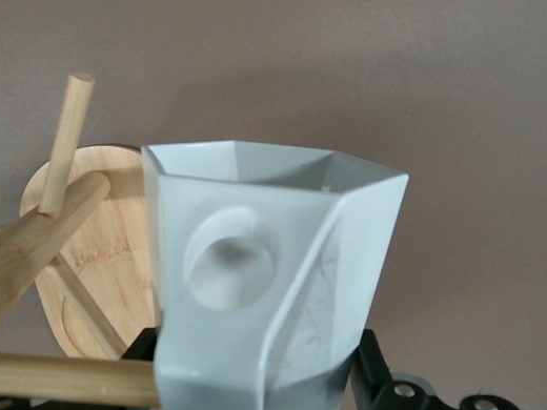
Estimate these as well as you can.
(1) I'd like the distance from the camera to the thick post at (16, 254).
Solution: Approximately 0.164 meters.
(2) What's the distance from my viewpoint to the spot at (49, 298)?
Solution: Roughly 0.347 meters.
